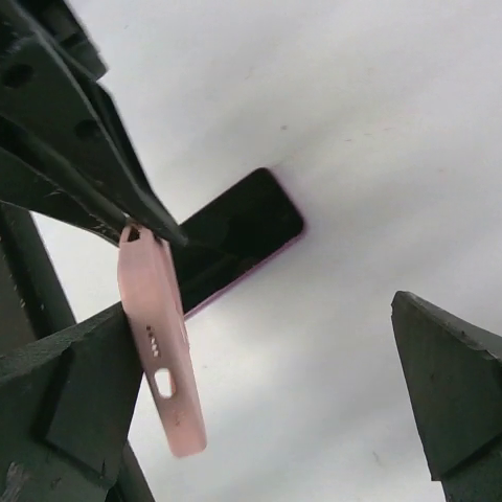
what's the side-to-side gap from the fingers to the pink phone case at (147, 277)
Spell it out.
left thirty-nine millimetres
